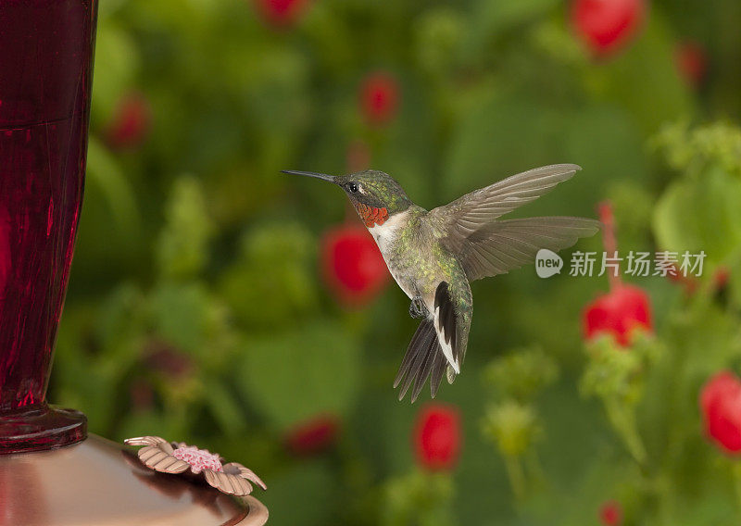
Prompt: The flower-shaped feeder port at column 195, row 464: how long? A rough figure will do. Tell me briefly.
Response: Best guess, 4 centimeters.

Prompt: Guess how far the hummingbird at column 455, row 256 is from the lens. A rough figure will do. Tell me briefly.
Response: Estimated at 41 centimeters.

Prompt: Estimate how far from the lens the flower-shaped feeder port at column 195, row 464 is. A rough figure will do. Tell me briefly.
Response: About 49 centimeters from the camera.

